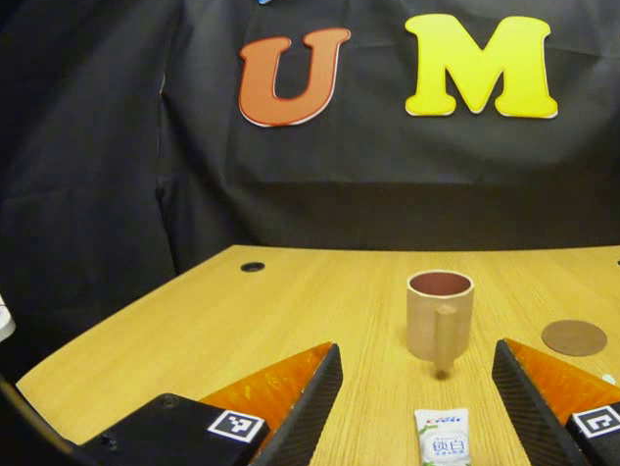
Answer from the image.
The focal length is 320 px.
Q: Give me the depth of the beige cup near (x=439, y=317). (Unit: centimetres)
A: 26.3 cm
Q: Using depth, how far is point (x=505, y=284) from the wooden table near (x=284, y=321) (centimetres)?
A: 35.9 cm
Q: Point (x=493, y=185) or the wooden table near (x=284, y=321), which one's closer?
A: the wooden table near (x=284, y=321)
